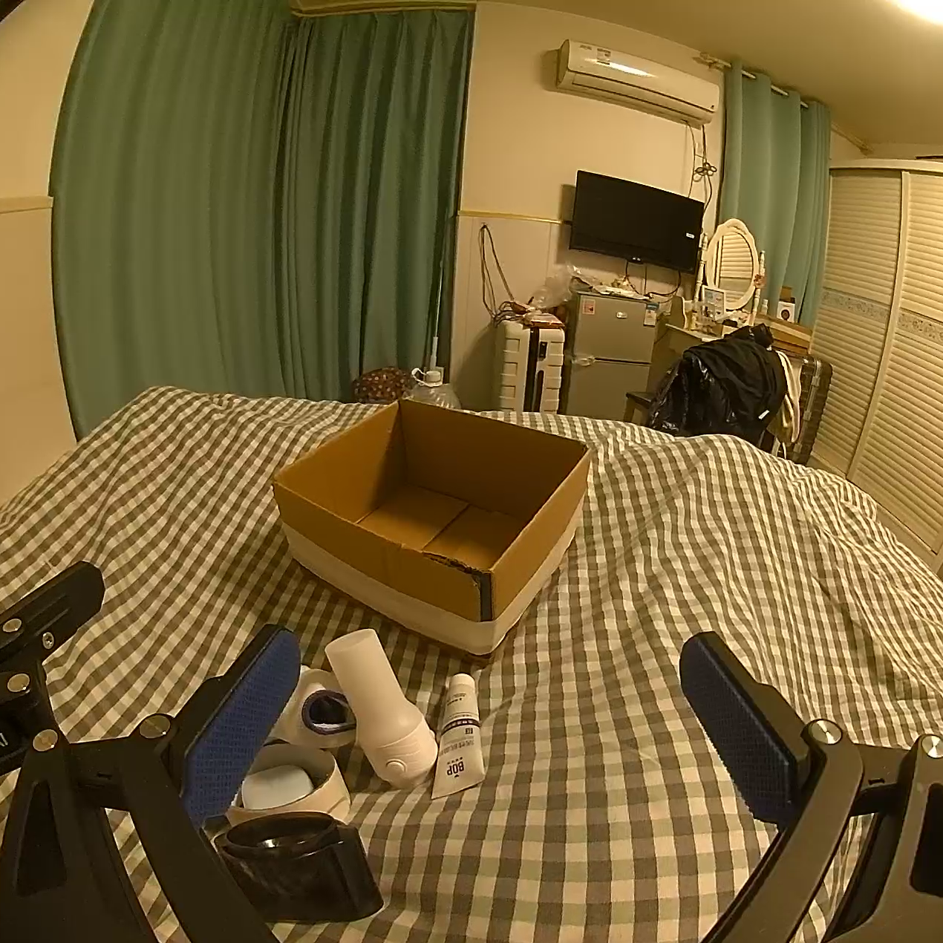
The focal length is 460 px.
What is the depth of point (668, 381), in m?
1.396
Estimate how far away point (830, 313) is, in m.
2.084
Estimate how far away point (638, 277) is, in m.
2.127
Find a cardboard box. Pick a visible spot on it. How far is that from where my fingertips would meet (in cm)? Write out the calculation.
Where the fingertips would meet: pixel (495, 626), depth: about 12.9 cm
Cardboard box: pixel (440, 517), depth: about 48.2 cm
Ahead = object depth - fingertip depth = 48.2 - 12.9 = 35.3 cm
Right of the fingertips: about -5.5 cm
Down from the fingertips: about -1.7 cm
Straight-line distance = sqrt(ahead^2 + right^2 + down^2) = sqrt(35.3^2 + (-5.5)^2 + (-1.7)^2) = 35.8 cm
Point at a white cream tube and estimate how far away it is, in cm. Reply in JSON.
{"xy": [461, 755], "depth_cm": 23.2}
